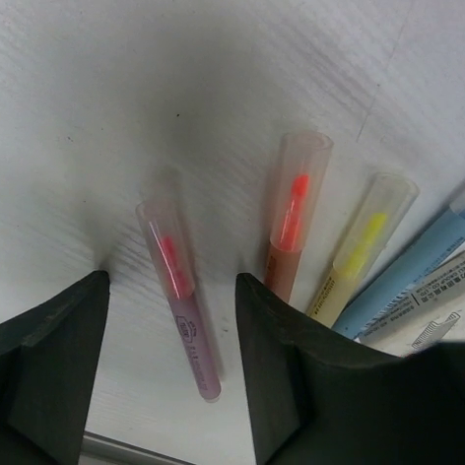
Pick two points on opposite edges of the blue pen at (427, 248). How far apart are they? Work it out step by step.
True size ≈ 1.1 cm
Opposite edges: (417, 239), (441, 262)
Size in the image = √((441 - 417)² + (262 - 239)²) = 33 px
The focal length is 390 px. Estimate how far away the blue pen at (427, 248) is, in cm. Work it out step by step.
Distance from the camera = focal length · true size / size in the image = 390 · 1.1 / 33 = 13.0 cm
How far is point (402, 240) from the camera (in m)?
0.138
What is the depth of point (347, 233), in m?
0.135
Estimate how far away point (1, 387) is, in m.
0.063
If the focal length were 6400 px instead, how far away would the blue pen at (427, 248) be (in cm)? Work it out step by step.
Distance from the camera = focal length · true size / size in the image = 6400 · 1.1 / 33 = 213.3 cm
